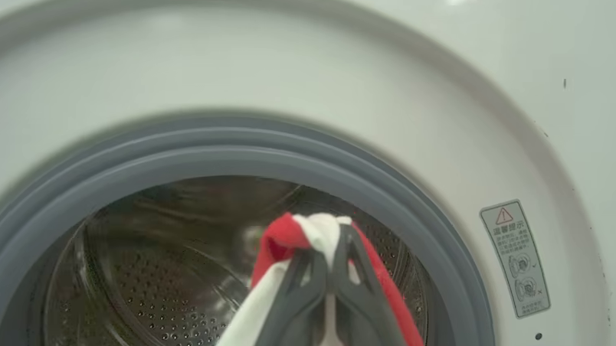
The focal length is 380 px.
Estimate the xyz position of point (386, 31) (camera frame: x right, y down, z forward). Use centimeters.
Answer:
(4.0, -7.3, 19.2)

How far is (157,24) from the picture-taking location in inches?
7.25

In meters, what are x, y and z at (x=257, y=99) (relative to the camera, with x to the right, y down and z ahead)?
(-0.026, -0.038, 0.195)

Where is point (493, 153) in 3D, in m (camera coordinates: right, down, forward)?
(0.108, -0.011, 0.213)

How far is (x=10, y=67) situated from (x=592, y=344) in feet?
1.21

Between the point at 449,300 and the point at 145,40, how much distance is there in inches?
8.69

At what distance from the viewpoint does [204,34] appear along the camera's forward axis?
18.7cm

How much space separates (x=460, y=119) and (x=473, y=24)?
0.165 feet

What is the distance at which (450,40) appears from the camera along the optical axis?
0.19m

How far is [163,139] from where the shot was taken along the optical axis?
0.628 feet

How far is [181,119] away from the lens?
0.637 ft

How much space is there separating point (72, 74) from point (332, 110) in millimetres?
128

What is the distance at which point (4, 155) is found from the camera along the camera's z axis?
18.8 centimetres

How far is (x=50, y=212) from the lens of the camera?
7.49 inches

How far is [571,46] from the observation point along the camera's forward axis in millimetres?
198

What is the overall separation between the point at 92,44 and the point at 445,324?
0.833ft

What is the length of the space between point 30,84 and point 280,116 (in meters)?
0.12

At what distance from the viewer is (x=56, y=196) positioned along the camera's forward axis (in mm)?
191
